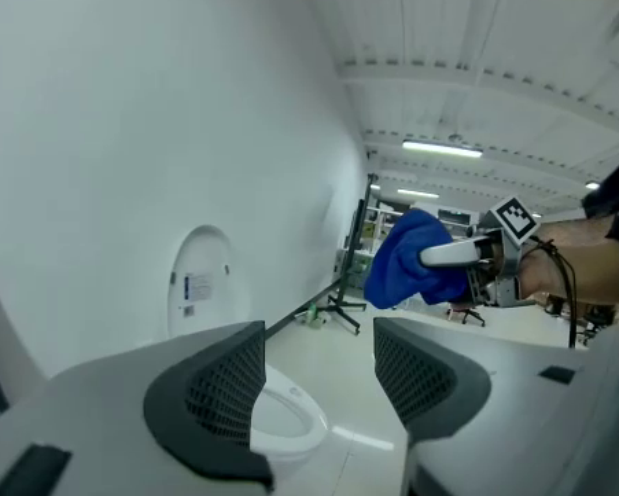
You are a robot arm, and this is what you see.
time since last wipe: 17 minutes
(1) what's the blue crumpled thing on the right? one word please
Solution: cloth
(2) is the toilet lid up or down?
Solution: it's up
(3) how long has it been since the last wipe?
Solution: it's been 17 minutes since the last wipe.
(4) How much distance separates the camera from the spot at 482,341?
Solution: 57mm
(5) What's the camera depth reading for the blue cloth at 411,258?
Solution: 238mm
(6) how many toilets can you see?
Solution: just one
